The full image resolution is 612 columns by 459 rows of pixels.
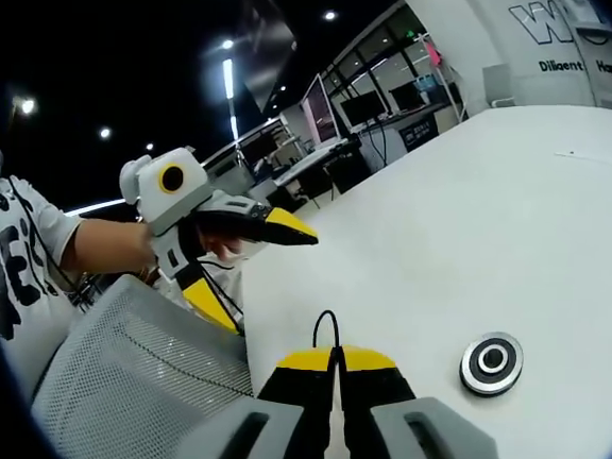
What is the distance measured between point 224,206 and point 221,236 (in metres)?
0.035

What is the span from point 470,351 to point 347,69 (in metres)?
4.755

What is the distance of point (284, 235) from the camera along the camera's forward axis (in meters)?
0.188

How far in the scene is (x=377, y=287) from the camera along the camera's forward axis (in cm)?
22.7

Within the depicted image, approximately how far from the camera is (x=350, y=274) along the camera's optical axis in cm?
27.4

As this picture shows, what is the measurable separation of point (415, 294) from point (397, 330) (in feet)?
0.137

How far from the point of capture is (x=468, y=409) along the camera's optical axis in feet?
0.245

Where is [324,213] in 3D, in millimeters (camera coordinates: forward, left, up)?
(536, -44, 39)

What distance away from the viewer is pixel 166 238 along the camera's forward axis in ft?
0.598

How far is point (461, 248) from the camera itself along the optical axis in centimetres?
19.7

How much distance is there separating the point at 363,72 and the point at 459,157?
4.044 m

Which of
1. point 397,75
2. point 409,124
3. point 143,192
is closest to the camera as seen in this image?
point 143,192

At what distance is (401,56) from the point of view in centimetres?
249.2

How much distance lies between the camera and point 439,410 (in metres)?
0.040

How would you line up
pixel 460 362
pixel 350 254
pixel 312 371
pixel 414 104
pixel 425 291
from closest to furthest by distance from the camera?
pixel 312 371
pixel 460 362
pixel 425 291
pixel 350 254
pixel 414 104

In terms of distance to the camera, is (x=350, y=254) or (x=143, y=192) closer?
(x=143, y=192)

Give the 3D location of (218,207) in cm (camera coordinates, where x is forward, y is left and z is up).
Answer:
(20.8, 8.6, 2.2)

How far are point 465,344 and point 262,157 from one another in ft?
11.242

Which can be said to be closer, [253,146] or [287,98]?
[253,146]

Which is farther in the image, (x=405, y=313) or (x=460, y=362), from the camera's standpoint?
(x=405, y=313)

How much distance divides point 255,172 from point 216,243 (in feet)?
11.501

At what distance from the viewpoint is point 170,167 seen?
0.566 feet

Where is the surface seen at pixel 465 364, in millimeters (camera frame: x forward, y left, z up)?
(91, -94, -81)
